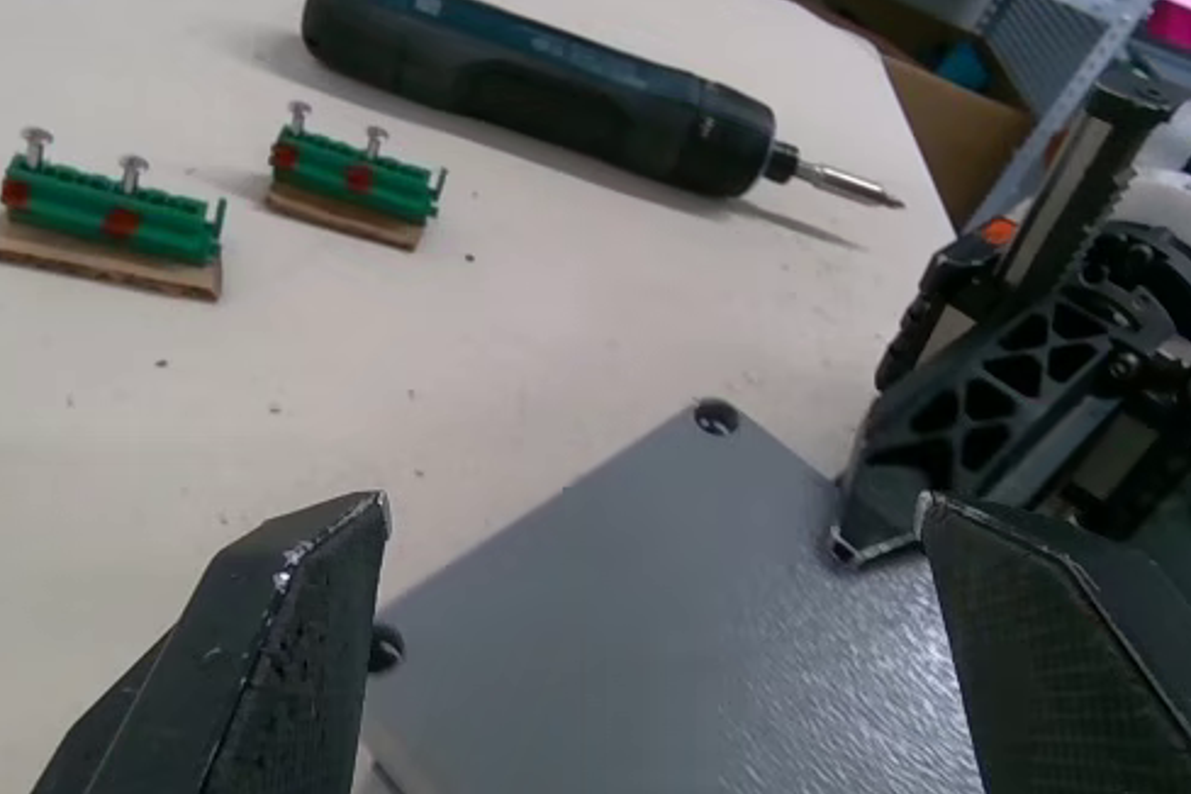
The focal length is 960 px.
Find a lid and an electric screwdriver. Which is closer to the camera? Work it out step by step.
Lid: at (709, 671), depth ≈ 12.5 cm
Electric screwdriver: at (541, 81), depth ≈ 32.8 cm
Compare the depths: 12.5 < 32.8
Closer to the camera: lid
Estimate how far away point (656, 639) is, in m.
0.13
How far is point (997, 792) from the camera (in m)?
0.08
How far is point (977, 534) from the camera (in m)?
0.09
